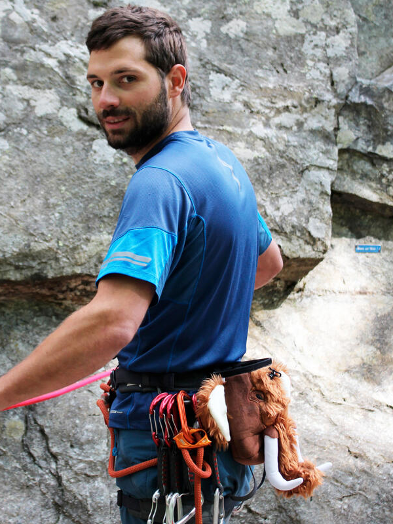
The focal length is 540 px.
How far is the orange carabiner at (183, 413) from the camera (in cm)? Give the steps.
Endpoints: (183, 390), (187, 441)
Actual span ≈ 12.6 cm
Span in pixels = √((187 − 183)² + (441 − 390)²) = 51 px
Distance from the camera = focal length × actual span / span in pixels = 540 × 12.6 / 51 = 133.4 cm
